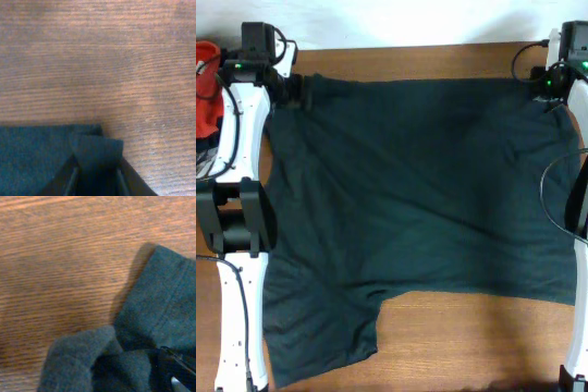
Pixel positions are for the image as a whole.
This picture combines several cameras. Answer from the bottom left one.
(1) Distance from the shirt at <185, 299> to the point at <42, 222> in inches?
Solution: 3.8 in
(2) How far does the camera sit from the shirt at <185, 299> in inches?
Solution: 4.2 in
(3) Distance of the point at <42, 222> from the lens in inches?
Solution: 4.1 in
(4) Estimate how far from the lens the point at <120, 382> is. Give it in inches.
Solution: 3.8 in
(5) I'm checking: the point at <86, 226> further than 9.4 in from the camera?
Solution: No
